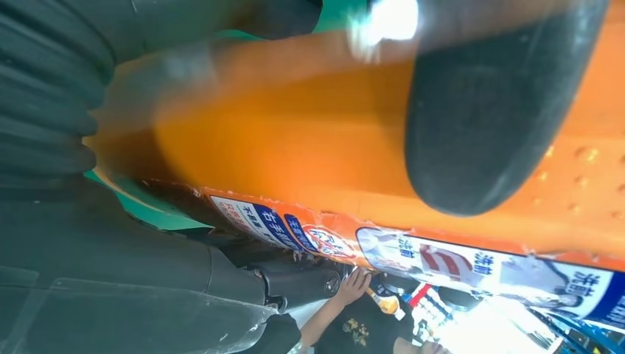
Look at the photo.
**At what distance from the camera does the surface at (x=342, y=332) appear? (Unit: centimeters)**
Somewhere near 115.2 centimeters.

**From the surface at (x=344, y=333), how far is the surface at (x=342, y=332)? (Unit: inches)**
About 0.4 inches.

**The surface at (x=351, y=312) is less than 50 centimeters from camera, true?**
no

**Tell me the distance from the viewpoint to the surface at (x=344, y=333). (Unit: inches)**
45.2 inches from the camera.

